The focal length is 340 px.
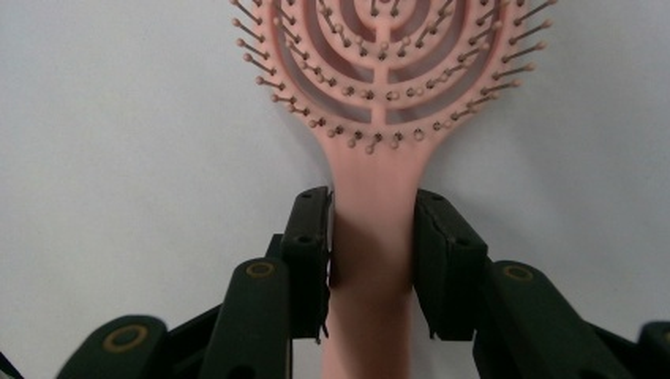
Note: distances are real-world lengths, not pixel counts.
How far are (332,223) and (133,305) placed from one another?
0.299 ft

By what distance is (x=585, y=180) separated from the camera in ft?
0.329

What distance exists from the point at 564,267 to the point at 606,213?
20 millimetres

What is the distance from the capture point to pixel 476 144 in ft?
0.333

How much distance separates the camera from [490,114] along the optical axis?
0.099m

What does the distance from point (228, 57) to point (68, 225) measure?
0.085 metres

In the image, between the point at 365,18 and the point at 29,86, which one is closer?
the point at 365,18

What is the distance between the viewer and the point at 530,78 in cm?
9.6

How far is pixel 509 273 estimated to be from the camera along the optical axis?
0.212 ft

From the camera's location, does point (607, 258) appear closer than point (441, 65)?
No

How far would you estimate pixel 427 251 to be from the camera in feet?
0.247

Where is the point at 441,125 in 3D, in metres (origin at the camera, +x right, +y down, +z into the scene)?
(0.022, -0.013, 0.070)

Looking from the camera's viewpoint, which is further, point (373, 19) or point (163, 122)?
point (163, 122)

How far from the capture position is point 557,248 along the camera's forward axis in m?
0.105

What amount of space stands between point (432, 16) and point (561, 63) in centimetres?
5.0

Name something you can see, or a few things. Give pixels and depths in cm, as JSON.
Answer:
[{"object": "hairbrush", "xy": [376, 158], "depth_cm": 7.3}]

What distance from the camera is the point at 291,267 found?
68mm

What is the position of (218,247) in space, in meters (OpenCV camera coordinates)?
(-0.040, 0.020, 0.118)
